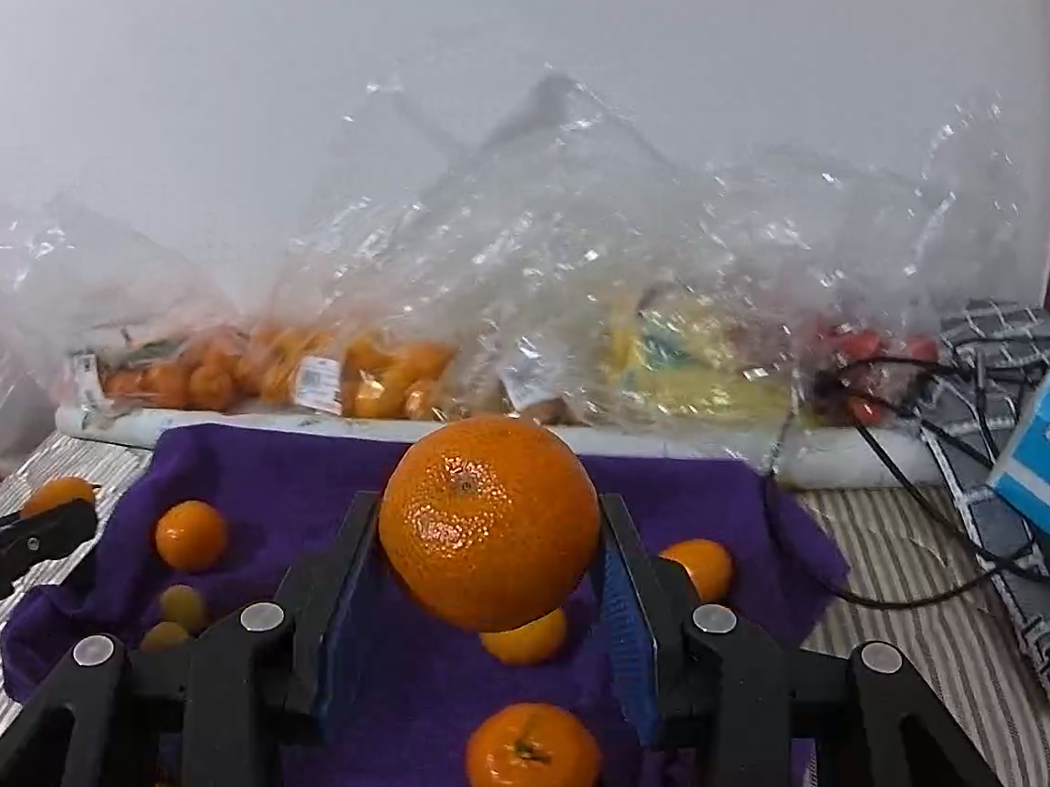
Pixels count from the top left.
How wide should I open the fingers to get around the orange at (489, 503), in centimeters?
3.9 cm
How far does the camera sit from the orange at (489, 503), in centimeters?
9.4 cm
